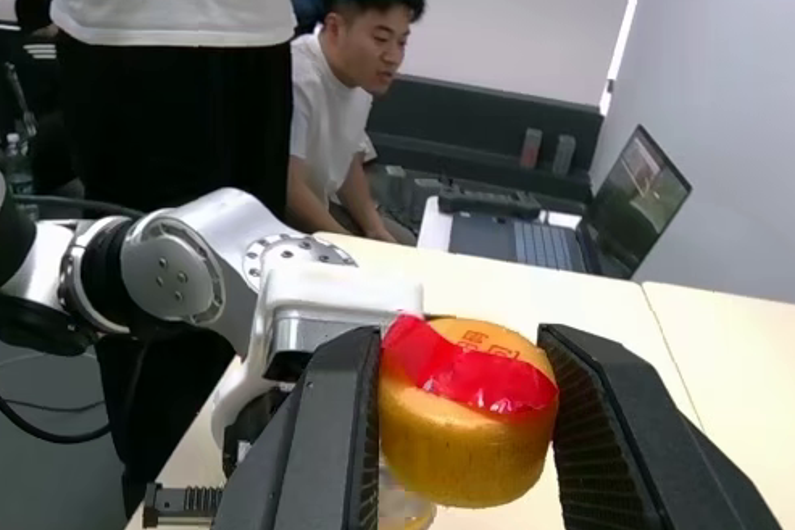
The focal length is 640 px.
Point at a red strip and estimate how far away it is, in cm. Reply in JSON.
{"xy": [471, 377], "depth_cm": 8.6}
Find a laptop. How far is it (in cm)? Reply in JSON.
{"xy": [642, 192], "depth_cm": 93.1}
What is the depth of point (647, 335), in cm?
62.1
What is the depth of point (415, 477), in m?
0.086
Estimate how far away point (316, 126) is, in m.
1.284
